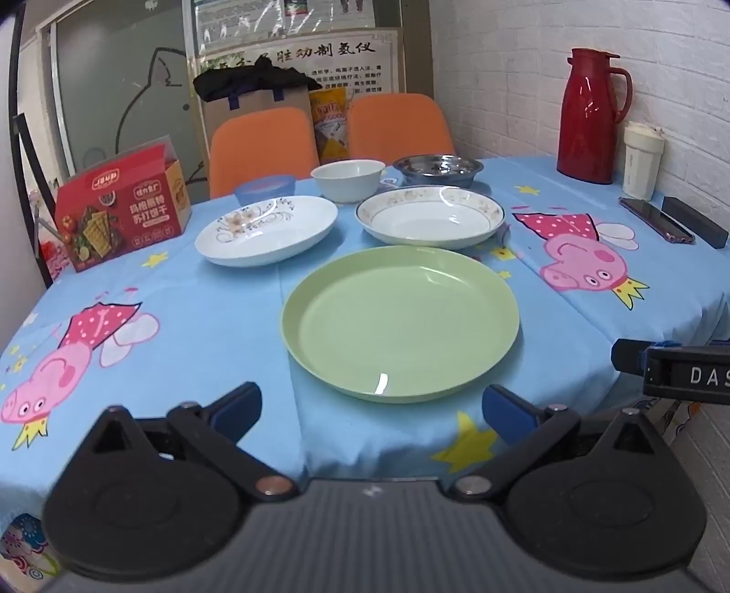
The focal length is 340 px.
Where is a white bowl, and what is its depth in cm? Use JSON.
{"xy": [348, 179], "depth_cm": 45.5}
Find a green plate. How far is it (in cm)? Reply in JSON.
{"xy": [400, 323], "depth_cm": 26.4}
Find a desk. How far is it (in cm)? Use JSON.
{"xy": [219, 329], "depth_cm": 27.2}
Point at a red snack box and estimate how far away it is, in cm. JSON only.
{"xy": [121, 210], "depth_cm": 40.5}
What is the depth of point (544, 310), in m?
0.263
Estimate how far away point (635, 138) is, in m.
0.437
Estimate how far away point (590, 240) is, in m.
0.363
